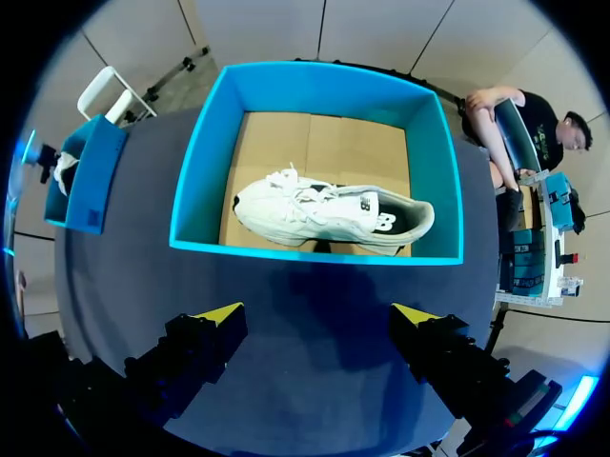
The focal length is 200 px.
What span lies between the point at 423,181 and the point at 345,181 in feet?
0.479

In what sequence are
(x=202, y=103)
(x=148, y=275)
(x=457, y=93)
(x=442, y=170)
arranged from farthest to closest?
1. (x=457, y=93)
2. (x=202, y=103)
3. (x=148, y=275)
4. (x=442, y=170)

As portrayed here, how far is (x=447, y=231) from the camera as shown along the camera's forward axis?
0.825ft

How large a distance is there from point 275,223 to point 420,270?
0.287 meters

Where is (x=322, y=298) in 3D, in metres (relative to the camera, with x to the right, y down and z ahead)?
(0.008, 0.111, 0.335)

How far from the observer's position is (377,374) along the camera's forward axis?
32.6cm

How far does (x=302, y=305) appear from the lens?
33.1 centimetres

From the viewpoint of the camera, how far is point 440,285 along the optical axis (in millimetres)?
355

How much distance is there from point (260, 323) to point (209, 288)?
4.49 inches

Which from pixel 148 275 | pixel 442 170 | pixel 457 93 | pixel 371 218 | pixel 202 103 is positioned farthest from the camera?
pixel 457 93

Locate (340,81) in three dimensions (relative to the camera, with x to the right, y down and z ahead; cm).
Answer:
(3.9, -25.9, 26.7)

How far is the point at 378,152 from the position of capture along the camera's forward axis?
14.50 inches

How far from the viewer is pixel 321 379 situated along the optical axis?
12.50 inches

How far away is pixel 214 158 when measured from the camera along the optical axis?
27.3cm

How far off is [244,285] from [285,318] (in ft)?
0.302

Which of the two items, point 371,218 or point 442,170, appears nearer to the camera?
point 371,218

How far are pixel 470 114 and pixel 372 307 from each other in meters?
0.956

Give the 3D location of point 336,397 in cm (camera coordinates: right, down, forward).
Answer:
(4.0, 33.9, 31.4)

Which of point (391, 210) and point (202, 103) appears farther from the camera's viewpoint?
point (202, 103)

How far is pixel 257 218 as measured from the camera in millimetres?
271

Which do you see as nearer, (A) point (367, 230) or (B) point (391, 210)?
(A) point (367, 230)

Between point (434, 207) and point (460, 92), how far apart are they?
6.862 feet

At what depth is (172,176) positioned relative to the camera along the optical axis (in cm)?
33.4
